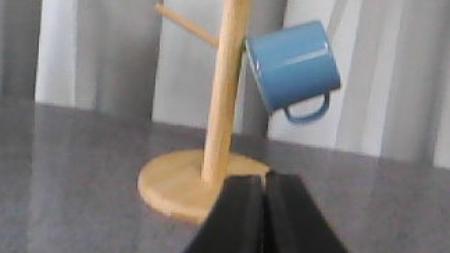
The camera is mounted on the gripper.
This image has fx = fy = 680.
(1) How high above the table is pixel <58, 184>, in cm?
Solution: about 0.0 cm
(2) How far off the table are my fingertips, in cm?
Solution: about 22.8 cm
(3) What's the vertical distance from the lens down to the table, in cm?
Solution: about 28.9 cm
